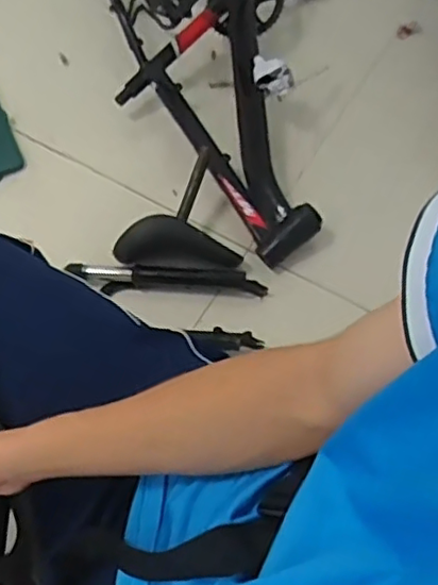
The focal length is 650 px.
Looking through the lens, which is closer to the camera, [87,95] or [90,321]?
[90,321]

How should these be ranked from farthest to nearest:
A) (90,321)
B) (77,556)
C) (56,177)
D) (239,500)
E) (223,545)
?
(56,177) > (90,321) > (77,556) > (239,500) > (223,545)

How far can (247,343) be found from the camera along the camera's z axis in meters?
1.120

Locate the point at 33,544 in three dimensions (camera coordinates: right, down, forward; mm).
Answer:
(-173, 233, 569)

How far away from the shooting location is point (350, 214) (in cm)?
127.6

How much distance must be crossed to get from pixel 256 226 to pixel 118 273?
0.264 m

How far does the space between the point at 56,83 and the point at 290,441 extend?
1.207m

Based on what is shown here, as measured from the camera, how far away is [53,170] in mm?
1325

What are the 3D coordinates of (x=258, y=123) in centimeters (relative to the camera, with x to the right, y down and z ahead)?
(7.0, -30.0, 126.4)

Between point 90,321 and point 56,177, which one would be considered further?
point 56,177

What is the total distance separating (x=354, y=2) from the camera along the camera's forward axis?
60.73 inches

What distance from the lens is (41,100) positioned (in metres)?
1.398

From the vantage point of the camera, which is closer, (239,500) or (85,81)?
(239,500)

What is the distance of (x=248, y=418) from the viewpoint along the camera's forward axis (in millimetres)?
416

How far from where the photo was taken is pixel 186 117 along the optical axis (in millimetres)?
1296

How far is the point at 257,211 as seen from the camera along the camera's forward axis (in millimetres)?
1215

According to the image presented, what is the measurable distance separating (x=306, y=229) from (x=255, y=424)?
2.685 ft

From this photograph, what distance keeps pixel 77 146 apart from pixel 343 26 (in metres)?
0.658

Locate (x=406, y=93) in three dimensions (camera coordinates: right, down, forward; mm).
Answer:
(420, -437, 1578)

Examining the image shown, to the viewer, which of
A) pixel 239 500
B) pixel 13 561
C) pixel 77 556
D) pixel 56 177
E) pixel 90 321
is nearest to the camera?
pixel 239 500

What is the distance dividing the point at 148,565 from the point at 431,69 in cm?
139.8

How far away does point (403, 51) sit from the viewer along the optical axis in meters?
1.512

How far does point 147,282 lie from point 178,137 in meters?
0.310
